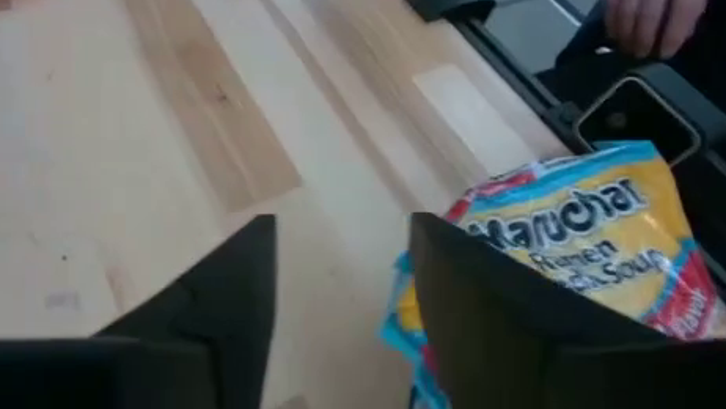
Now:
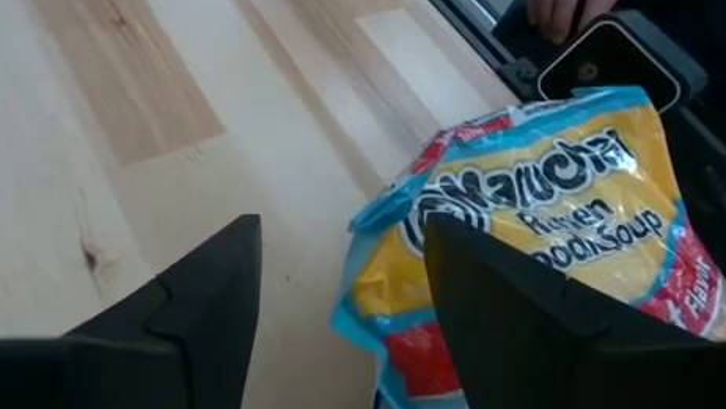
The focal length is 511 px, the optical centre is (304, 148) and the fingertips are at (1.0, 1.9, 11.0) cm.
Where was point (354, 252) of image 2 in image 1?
[401, 280]
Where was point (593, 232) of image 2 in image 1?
[597, 268]
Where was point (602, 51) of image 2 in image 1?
[628, 103]
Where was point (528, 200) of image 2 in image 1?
[544, 241]
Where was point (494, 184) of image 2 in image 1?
[514, 230]
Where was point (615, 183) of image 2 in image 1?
[622, 226]
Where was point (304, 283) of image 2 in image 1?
[363, 305]
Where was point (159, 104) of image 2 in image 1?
[253, 164]
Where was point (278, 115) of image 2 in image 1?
[346, 169]
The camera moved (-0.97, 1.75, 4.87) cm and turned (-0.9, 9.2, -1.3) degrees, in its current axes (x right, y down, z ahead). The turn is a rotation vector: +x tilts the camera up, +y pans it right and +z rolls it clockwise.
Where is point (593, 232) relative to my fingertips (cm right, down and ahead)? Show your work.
Same point in image 1: (597, 268)
Lens distortion: small
Without the rotation = (597, 268) rotated by (0.9, -9.2, 1.3) degrees = (493, 256)
Shift in x = 493 - 593 = -100 px
Pixels from centre = 493 - 304 = 189 px
Depth = (focal length * move right - pixels from centre * move ahead) / shift = (511 * (-0.97) - 189 * 4.87) / (-100) = (-495.67 - 920.43) / (-100) = -1416.1 / (-100) = 14.2 cm
Right of the camera = (x - centre x) * depth / focal length = (593 - 304) * 14.2 / 511 = 8.0 cm
Down from the camera = (y - centre y) * depth / focal length = (232 - 148) * 14.2 / 511 = 2.3 cm
From the fingertips = (right, down, depth) - fingertips = (8.0, 2.3, 14.2) - (1.0, 1.9, 11.0) = (7.0, 0.4, 3.2) cm
Is that point where the fingertips would close? no
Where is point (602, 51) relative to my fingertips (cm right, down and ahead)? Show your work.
Same point in image 1: (628, 103)
Lens distortion: small
Without the rotation = (628, 103) rotated by (0.9, -9.2, 1.3) degrees = (524, 105)
Shift in x = 524 - 602 = -78 px
Pixels from centre = 524 - 304 = 220 px
Depth = (focal length * move right - pixels from centre * move ahead) / shift = (511 * (-0.97) - 220 * 4.87) / (-78) = (-495.67 - 1071.4) / (-78) = -1567.07 / (-78) = 20.1 cm
Right of the camera = (x - centre x) * depth / focal length = (602 - 304) * 20.1 / 511 = 11.7 cm
Down from the camera = (y - centre y) * depth / focal length = (51 - 148) * 20.1 / 511 = -3.8 cm
From the fingertips = (right, down, depth) - fingertips = (11.7, -3.8, 20.1) - (1.0, 1.9, 11.0) = (10.7, -5.7, 9.1) cm
Is that point where the fingertips would close? no
